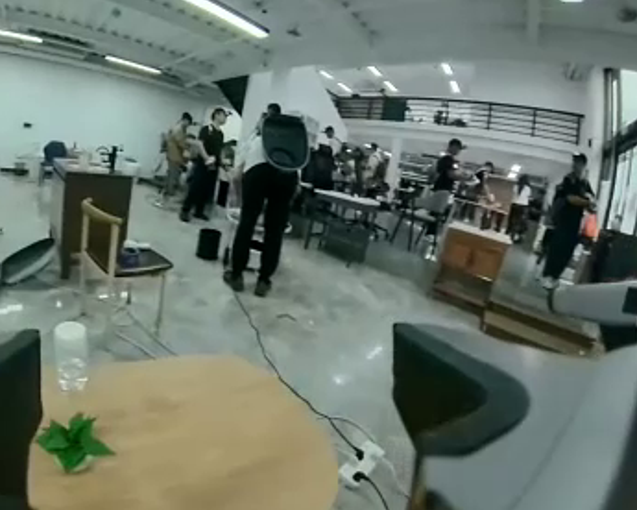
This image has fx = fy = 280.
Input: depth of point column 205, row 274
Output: 2.20 m.
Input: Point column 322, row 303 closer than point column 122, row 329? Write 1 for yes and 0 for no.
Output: 0
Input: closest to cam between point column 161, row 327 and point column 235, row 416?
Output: Point column 235, row 416.
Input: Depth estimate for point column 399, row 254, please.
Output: 3.49 m.
